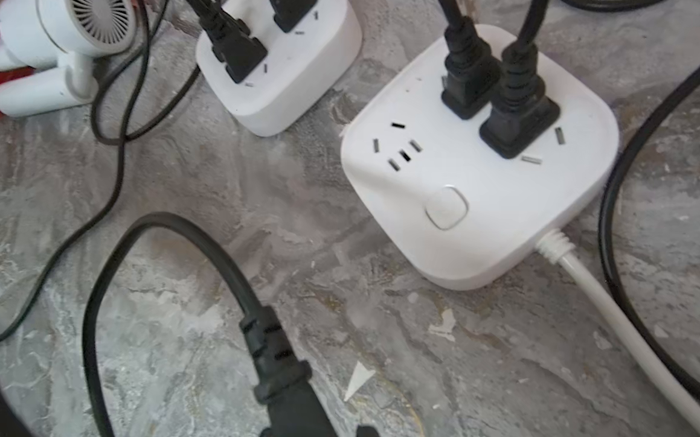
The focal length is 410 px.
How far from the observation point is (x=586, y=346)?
0.17 m

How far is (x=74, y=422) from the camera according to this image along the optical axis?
0.26m

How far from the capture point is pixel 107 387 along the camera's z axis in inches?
10.28

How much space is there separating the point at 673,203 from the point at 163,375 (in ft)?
0.91

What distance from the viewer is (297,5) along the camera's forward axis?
0.24 m

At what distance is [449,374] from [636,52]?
16.3 centimetres

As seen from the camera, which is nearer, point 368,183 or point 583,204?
point 583,204

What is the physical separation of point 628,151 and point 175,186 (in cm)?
26.8

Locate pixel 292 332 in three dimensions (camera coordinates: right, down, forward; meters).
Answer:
(-0.033, 0.059, 0.222)

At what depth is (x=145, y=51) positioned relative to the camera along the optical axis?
315 mm

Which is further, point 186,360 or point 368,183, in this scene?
point 186,360

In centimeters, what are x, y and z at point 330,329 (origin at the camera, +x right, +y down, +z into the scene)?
(-1.1, 5.5, 21.4)

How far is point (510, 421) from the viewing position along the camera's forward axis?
173mm

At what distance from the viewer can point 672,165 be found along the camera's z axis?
179 millimetres

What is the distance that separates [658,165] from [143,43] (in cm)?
35.8

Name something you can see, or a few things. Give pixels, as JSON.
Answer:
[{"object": "black plug", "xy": [299, 414]}]

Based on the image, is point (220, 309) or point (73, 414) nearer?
point (220, 309)

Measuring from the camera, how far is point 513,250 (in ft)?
0.54
